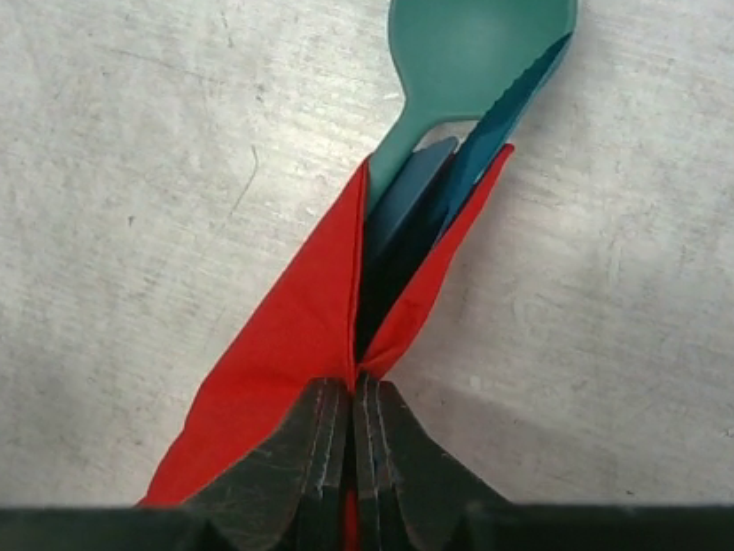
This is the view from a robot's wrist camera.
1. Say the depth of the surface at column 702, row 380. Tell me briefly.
6.7 inches from the camera.
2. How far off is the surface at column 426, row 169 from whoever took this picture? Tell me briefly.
The depth is 6.1 inches.
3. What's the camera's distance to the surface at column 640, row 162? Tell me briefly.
The depth is 6.8 inches.
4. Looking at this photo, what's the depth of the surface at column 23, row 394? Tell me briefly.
It's about 8.4 inches away.
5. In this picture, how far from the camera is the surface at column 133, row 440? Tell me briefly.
I'd say 8.1 inches.
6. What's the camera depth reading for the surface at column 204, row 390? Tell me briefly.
That's 7.2 inches.
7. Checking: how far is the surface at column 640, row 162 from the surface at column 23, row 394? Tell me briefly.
That's roughly 7.5 inches.
